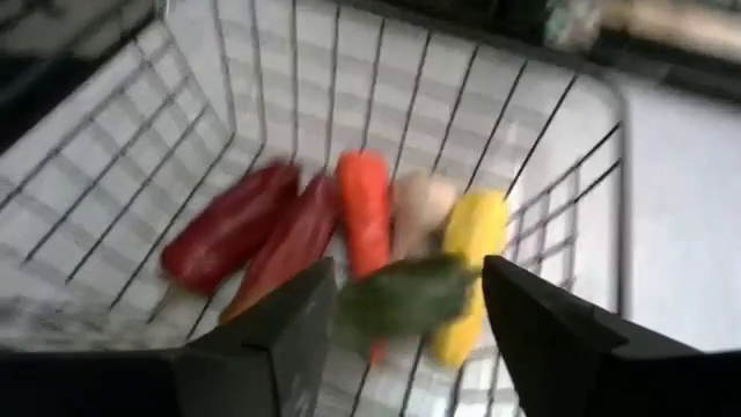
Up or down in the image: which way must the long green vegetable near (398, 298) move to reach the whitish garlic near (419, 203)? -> Up
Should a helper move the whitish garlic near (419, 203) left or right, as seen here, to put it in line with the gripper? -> Left
